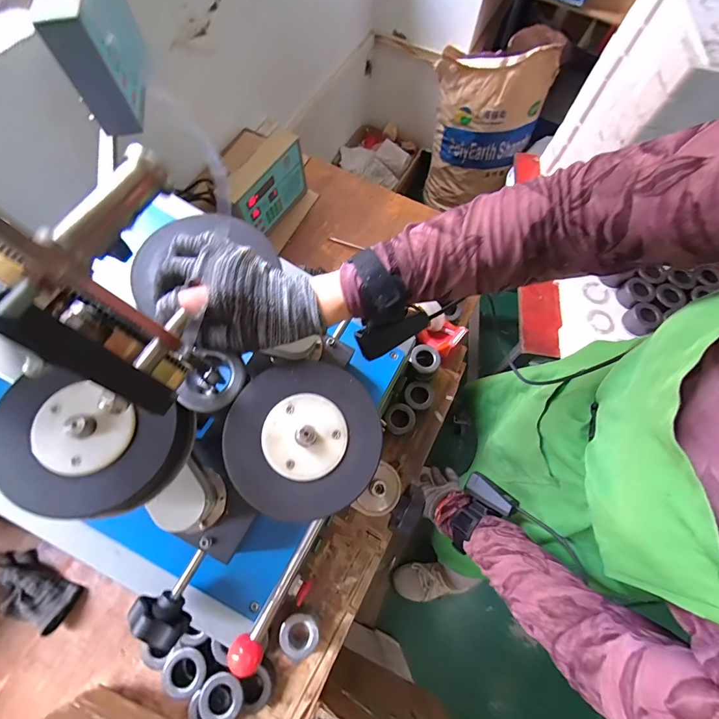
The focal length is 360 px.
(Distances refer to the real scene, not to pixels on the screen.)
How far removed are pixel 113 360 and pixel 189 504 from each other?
0.228 m

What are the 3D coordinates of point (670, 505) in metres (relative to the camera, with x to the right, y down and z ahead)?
(0.199, 0.093, 0.233)

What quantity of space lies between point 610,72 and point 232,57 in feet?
4.325

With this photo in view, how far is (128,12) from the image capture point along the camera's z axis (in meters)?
0.593

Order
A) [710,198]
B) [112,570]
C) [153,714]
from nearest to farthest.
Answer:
[710,198]
[112,570]
[153,714]

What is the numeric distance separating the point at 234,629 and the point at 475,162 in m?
1.550

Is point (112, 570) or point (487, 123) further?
point (487, 123)

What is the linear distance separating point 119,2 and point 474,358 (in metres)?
1.106

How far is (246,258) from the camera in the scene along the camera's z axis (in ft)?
0.977

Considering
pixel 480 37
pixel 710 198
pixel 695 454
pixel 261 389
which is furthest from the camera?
pixel 480 37

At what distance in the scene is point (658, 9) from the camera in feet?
2.001

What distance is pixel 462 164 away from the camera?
140.6 centimetres

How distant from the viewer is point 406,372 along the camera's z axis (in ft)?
2.390

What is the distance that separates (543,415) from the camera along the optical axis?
1.562 ft

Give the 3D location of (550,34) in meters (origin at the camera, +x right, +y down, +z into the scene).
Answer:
(0.604, -1.031, 1.154)

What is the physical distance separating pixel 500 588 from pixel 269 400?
352 millimetres

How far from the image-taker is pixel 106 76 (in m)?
0.501

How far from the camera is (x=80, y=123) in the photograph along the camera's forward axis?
0.593 m

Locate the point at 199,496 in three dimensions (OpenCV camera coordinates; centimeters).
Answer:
(-16.6, 14.2, 37.6)

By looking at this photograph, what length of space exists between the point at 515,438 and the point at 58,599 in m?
0.769

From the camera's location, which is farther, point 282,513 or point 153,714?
point 153,714

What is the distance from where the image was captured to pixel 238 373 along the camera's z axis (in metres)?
0.315

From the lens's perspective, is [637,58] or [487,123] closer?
[637,58]
